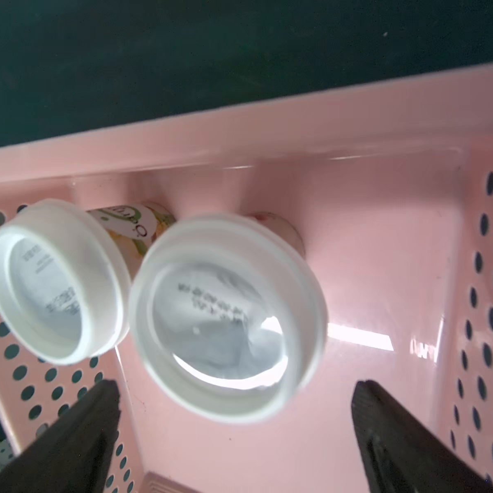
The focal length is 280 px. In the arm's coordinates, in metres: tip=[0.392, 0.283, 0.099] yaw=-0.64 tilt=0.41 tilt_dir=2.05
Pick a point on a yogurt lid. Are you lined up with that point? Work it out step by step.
Yogurt lid: pixel (228, 317)
Going straight down, the gripper lands at: (231, 398)
Offset right in the image: about -0.004 m
Offset up in the image: about 0.025 m
Image right, in the arm's axes = (cos(yaw), sin(yaw)) = (cos(-0.64), sin(-0.64)) = (0.802, -0.597)
Image up, in the arm's axes = (-sin(yaw), cos(yaw)) = (0.597, 0.802)
Move = offset right * image right + offset up * image up = -0.004 * (0.802, -0.597) + 0.025 * (0.597, 0.802) = (0.012, 0.022) m
Goal = tip + move = (0.392, 0.283) + (0.012, 0.022) = (0.404, 0.305) m
Distance to move = sqrt(0.012^2 + 0.022^2) = 0.025 m
Lined up (within 0.02 m)? 0.025 >= 0.02, so no
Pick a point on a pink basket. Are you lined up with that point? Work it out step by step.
Pink basket: pixel (390, 261)
Going straight down, the gripper lands at: (231, 398)
Offset right in the image: about 0.054 m
Offset up in the image: about 0.026 m
Image right, in the arm's axes = (cos(yaw), sin(yaw)) = (cos(-0.64), sin(-0.64)) = (0.802, -0.597)
Image up, in the arm's axes = (-sin(yaw), cos(yaw)) = (0.597, 0.802)
Move = offset right * image right + offset up * image up = 0.054 * (0.802, -0.597) + 0.026 * (0.597, 0.802) = (0.059, -0.011) m
Goal = tip + move = (0.392, 0.283) + (0.059, -0.011) = (0.451, 0.272) m
Distance to move = sqrt(0.059^2 + (-0.011)^2) = 0.060 m
Lined up (within 0.02 m)? 0.060 >= 0.02, so no
